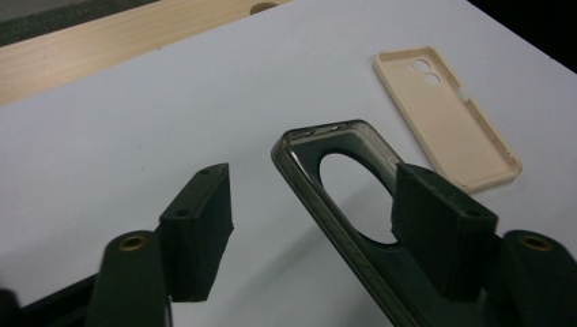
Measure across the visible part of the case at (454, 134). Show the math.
True size ~ 16.9 cm
Opposite edges: (392, 52), (492, 184)
Size in pixels = sqrt((492 - 392)**2 + (184 - 52)**2) = 166 px
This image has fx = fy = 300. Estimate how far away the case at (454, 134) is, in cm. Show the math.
Depth = focal length * true size / size in pixels = 300 * 16.9 / 166 = 30.5 cm
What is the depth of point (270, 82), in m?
0.290
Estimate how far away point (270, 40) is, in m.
0.320
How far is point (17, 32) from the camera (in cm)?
115.8
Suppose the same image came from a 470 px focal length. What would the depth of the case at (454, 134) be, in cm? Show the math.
Depth = focal length * true size / size in pixels = 470 * 16.9 / 166 = 47.8 cm
